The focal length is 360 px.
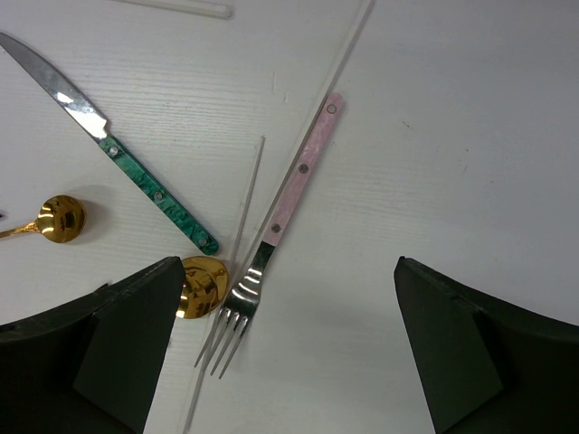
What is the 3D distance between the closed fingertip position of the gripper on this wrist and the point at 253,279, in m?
0.118

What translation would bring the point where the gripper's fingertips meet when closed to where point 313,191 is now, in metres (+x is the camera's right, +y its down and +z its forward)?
(0.020, -0.038, 0.110)

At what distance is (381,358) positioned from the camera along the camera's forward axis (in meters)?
0.263

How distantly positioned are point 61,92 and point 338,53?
0.206 m

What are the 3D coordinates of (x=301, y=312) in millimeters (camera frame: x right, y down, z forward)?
(11, 72, 264)

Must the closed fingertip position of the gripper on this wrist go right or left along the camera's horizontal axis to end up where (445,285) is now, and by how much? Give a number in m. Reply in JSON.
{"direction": "right", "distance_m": 0.047}

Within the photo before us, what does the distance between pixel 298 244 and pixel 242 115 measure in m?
0.102

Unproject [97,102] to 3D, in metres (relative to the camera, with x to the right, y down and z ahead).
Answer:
(-0.140, -0.084, 0.262)

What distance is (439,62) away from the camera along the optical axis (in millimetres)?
251

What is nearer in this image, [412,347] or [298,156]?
[412,347]

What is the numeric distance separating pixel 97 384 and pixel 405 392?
0.793 feet

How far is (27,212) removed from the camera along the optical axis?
268 millimetres

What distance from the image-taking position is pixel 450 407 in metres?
0.098

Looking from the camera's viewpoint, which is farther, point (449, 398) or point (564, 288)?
point (564, 288)

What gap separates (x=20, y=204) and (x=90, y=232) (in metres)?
0.059

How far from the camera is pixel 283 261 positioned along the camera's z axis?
262 mm

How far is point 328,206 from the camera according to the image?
25.9 cm

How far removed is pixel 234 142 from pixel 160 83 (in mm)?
70

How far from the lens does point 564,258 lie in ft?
0.832

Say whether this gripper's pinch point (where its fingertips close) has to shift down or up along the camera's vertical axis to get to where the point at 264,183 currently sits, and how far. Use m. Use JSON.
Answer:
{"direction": "up", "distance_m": 0.044}

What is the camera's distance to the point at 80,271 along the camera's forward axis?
26.9cm

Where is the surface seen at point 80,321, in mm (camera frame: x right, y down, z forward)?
(-47, 24, 80)

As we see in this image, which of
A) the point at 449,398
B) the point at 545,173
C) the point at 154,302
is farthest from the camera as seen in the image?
the point at 545,173

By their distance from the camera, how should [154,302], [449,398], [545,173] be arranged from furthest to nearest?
1. [545,173]
2. [154,302]
3. [449,398]

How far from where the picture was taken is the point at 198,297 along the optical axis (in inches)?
9.37

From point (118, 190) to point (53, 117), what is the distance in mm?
74
